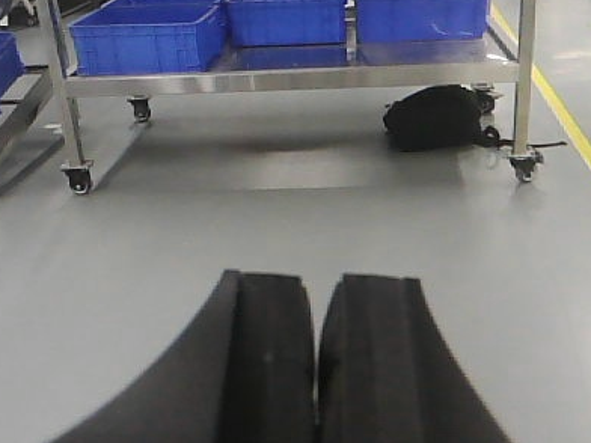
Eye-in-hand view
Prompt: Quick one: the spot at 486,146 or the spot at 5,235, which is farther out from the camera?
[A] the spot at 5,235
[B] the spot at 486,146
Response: [B] the spot at 486,146

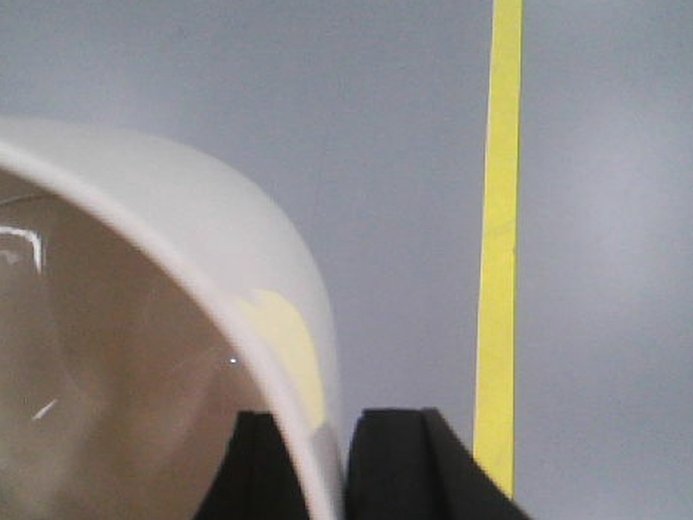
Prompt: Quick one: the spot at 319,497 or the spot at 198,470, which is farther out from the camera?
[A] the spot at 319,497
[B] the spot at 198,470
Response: [B] the spot at 198,470

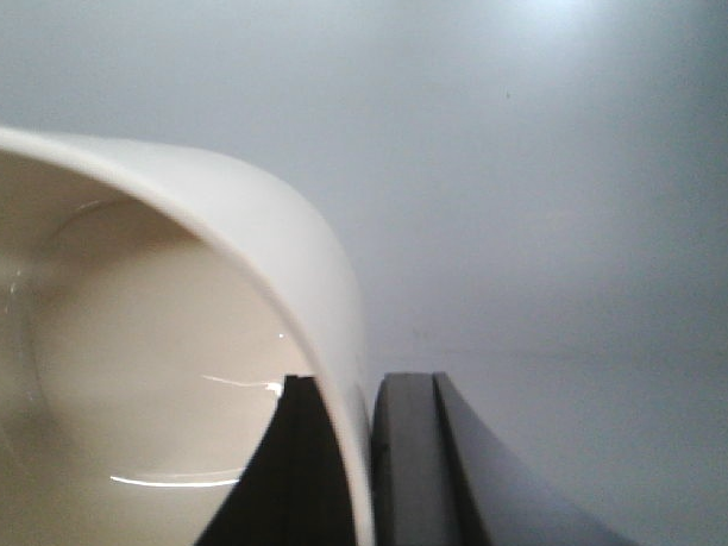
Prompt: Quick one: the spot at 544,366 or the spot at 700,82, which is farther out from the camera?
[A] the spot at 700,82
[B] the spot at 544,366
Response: [B] the spot at 544,366

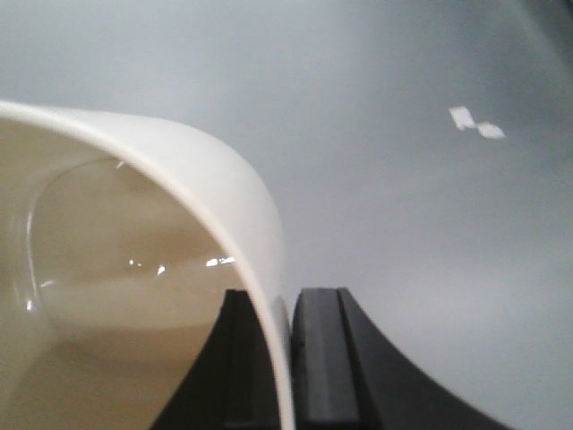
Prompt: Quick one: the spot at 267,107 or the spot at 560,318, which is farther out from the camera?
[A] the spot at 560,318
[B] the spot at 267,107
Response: [B] the spot at 267,107

